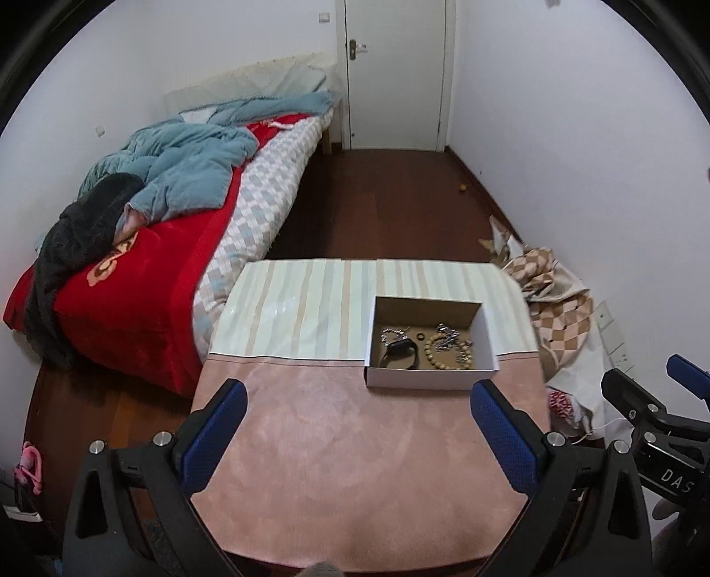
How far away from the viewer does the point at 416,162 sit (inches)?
Maybe 78.2 inches.

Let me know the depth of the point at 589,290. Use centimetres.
I'd say 65.0 centimetres.

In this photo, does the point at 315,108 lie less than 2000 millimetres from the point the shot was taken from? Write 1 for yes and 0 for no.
1

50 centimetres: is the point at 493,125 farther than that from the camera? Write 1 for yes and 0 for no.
1

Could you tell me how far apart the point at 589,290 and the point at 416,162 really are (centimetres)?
About 175.3 centimetres apart.

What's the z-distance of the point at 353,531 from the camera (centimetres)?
Depth: 25.7 centimetres.

